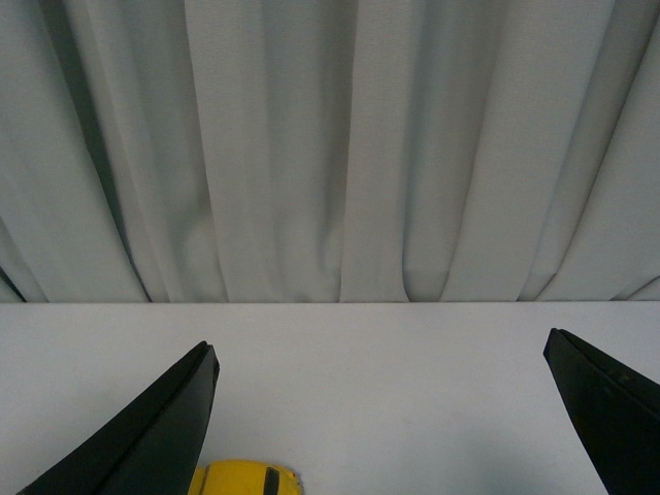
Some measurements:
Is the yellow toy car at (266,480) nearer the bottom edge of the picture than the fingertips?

Yes

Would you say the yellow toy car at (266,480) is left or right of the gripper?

Left

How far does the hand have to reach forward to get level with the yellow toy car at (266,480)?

Approximately 4.1 inches

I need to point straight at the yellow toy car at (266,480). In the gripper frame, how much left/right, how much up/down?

2.2 inches left; 9.1 inches down

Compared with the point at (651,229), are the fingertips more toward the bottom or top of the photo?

Bottom

